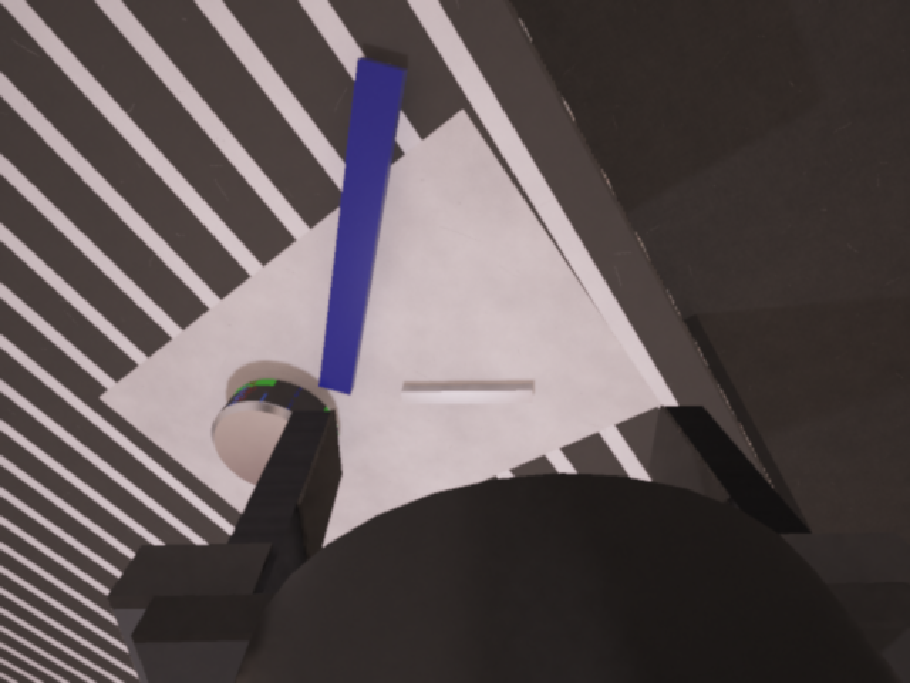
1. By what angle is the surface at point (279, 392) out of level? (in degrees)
approx. 90 degrees
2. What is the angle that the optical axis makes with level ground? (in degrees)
approx. 57 degrees
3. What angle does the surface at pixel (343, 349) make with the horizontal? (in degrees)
approx. 0 degrees
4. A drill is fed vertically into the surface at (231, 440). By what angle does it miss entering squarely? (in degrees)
approx. 0 degrees
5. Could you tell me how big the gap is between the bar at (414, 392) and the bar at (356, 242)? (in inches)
approx. 1.3 inches
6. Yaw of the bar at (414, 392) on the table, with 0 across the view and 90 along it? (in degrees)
approx. 6 degrees
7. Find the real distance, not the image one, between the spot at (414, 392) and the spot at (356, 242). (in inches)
approx. 4.4 inches
